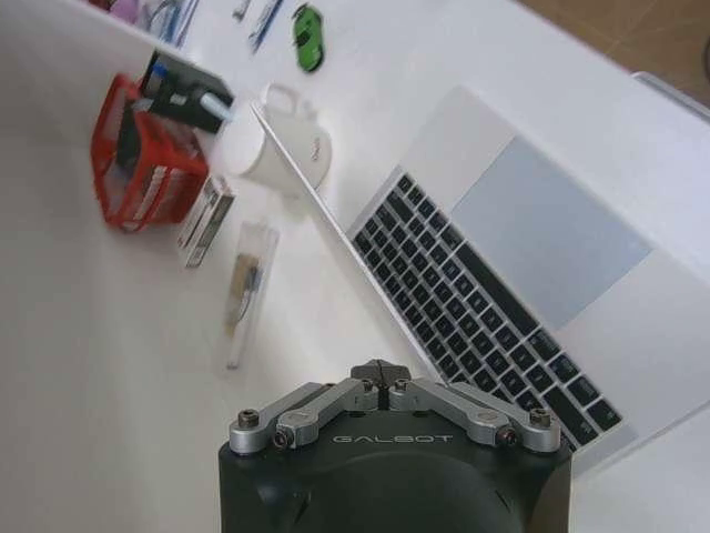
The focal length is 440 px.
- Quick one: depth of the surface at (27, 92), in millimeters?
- 696 millimeters
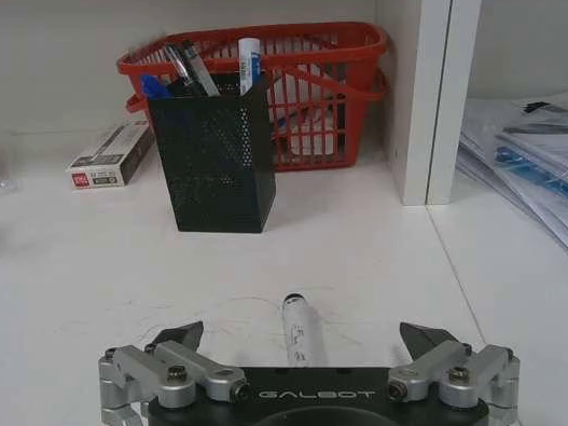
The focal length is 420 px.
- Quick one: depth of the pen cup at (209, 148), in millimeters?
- 304 millimeters
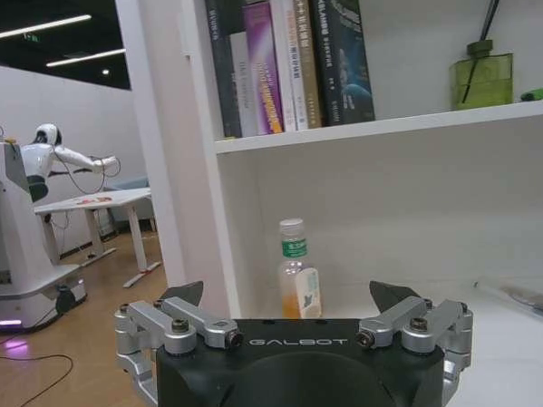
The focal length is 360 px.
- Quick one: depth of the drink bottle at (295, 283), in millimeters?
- 565 millimeters
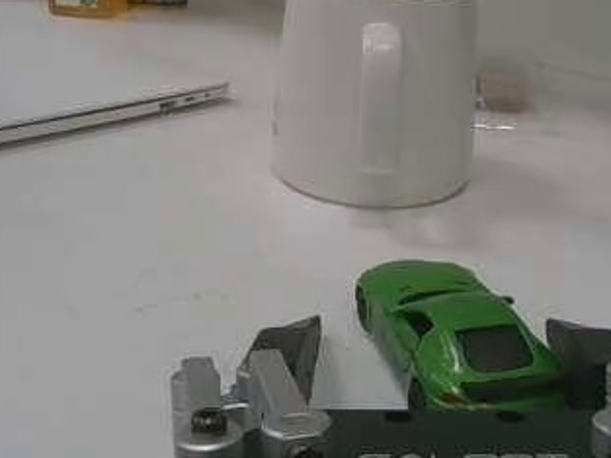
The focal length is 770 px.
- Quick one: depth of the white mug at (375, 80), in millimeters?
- 274 millimeters
